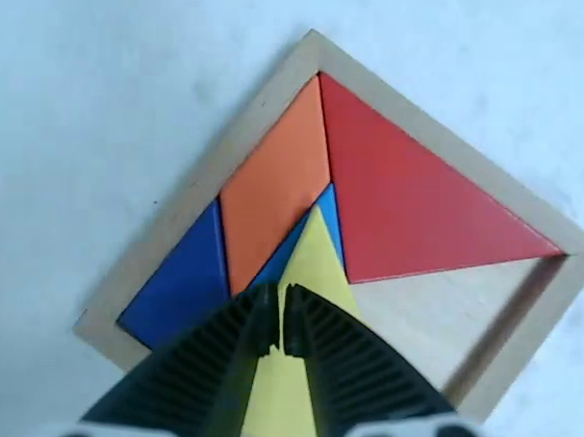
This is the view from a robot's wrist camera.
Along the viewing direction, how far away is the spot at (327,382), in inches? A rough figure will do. approximately 4 in
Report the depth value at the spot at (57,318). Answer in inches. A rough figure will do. approximately 6 in
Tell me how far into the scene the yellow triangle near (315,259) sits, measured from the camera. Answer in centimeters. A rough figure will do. approximately 15 cm
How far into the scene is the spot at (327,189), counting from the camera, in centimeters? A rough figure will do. approximately 15 cm
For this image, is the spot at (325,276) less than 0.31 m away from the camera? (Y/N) Y
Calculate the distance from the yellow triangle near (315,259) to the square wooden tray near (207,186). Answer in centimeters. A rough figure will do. approximately 4 cm
